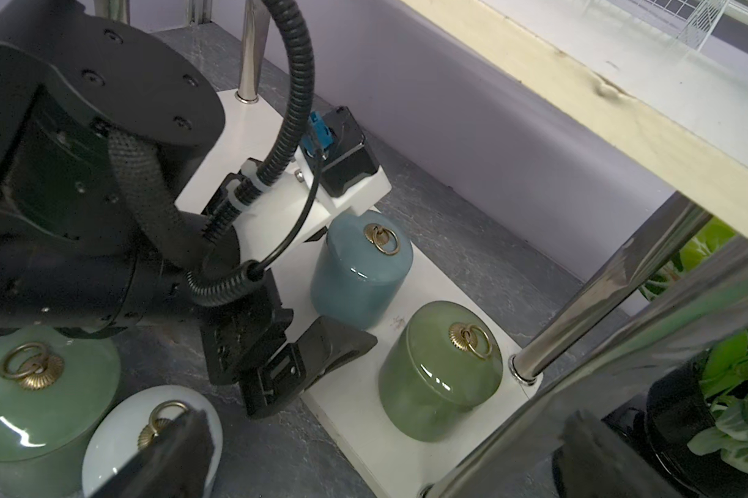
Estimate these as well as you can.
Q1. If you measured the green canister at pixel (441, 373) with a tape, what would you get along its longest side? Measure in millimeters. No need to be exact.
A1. About 101 mm

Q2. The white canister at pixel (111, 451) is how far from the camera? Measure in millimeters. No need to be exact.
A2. About 237 mm

